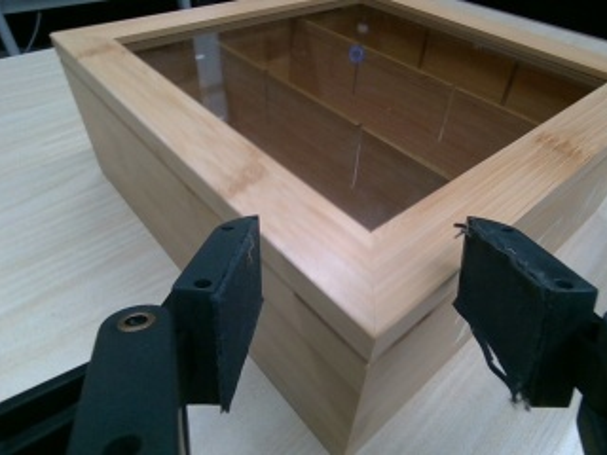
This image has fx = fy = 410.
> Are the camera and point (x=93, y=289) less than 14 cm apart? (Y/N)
N
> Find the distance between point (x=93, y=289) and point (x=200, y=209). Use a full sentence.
The real-world distance between point (x=93, y=289) and point (x=200, y=209) is approximately 9.7 cm.
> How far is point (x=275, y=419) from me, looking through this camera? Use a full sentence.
From where the picture was taken, point (x=275, y=419) is about 16.0 cm away.
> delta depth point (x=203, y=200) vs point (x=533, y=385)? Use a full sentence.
The depth offset of point (x=203, y=200) relative to point (x=533, y=385) is 5.7 cm.
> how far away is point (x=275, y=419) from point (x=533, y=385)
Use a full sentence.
distance from point (x=533, y=385) to point (x=275, y=419) is roughly 11.3 cm
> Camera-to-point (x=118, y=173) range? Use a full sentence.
In camera coordinates, point (x=118, y=173) has a depth of 23.4 cm.
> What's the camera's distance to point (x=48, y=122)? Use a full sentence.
The distance between the lens and point (x=48, y=122) is 31.9 cm.
